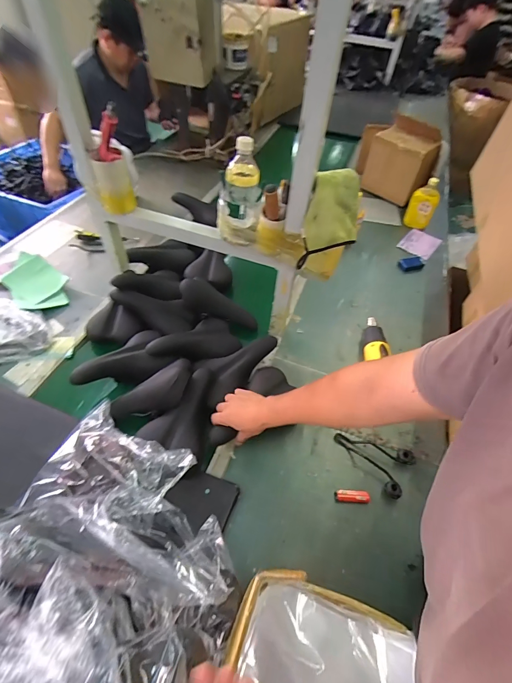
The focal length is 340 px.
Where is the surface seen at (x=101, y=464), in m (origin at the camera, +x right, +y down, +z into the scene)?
(-0.294, 0.233, 0.640)

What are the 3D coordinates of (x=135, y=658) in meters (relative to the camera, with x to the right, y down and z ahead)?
(-0.153, 0.401, 0.427)

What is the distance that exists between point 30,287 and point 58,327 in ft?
0.675

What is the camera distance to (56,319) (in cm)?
104.3

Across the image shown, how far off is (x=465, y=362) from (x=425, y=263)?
109.4 centimetres

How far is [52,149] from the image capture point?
1.693 meters

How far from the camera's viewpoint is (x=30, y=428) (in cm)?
81.7

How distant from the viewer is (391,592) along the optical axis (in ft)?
2.138

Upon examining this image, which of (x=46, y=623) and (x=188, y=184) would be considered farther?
(x=188, y=184)

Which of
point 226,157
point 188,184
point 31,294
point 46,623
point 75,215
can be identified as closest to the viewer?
point 46,623

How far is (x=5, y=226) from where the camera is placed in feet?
6.008

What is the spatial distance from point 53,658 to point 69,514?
0.689 feet

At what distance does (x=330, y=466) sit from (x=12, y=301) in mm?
1041

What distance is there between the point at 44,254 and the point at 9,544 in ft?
3.775

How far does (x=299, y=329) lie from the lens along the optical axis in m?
1.049

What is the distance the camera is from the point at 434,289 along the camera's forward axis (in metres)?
1.210

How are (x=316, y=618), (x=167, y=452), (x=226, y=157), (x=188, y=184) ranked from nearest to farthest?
(x=316, y=618) < (x=167, y=452) < (x=226, y=157) < (x=188, y=184)

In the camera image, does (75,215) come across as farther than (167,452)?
Yes

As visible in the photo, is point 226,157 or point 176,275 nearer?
point 176,275

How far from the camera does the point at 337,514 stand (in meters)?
0.727

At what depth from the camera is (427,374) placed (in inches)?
14.30

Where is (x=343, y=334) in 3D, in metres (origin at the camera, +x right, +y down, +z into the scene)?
(0.283, -0.022, 1.084)

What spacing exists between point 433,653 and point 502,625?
0.158 metres
